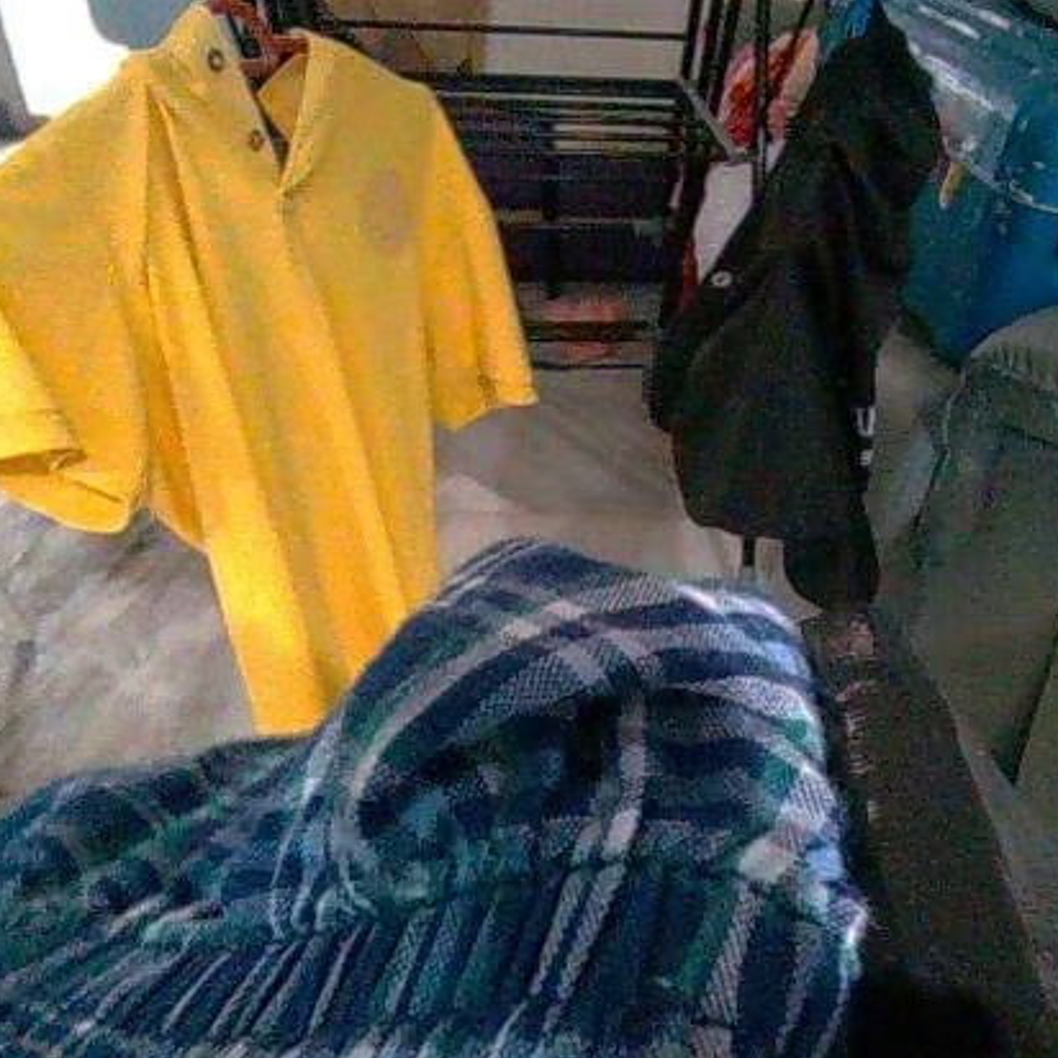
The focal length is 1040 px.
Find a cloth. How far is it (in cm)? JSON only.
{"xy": [224, 337], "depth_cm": 62.0}
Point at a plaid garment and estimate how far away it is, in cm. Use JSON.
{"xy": [486, 953], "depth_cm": 6.7}
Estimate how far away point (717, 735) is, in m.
0.070
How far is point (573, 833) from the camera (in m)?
0.069
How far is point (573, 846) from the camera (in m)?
0.069
